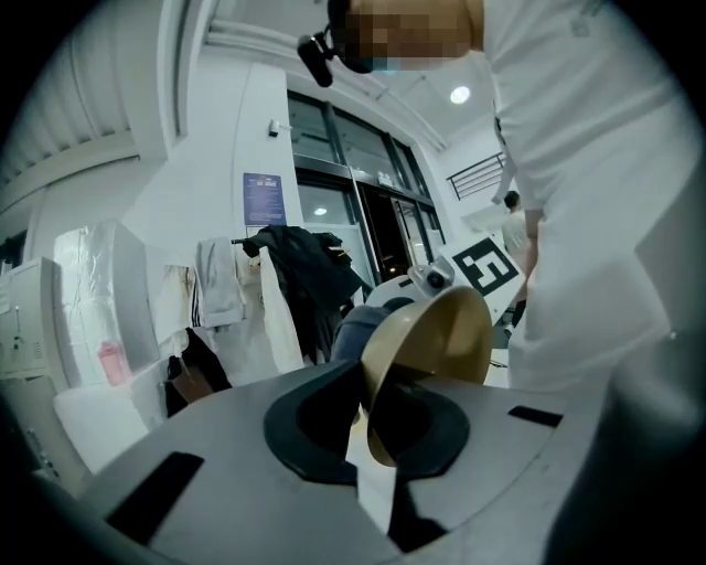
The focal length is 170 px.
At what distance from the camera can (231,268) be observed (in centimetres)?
65.7

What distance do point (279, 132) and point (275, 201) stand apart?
83.8 cm

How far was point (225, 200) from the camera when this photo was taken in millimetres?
885

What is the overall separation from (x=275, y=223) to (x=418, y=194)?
132.49 inches

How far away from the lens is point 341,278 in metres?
0.86

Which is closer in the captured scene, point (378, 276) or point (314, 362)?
point (314, 362)

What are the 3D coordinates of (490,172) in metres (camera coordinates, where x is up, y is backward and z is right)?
(2.958, -3.365, 3.693)

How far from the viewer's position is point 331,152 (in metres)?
2.23

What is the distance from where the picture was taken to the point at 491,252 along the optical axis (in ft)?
0.47

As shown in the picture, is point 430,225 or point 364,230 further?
point 430,225

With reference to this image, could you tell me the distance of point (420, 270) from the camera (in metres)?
0.17

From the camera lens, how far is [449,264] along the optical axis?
0.15 meters

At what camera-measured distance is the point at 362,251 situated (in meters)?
2.12

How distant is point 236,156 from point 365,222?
1.57 m

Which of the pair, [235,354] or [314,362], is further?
[314,362]

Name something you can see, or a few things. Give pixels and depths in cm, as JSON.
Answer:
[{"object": "bowl", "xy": [432, 351], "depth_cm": 12.1}]

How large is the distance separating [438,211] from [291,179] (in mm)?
3731

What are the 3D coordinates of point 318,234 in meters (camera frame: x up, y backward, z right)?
(0.289, -1.025, -0.242)
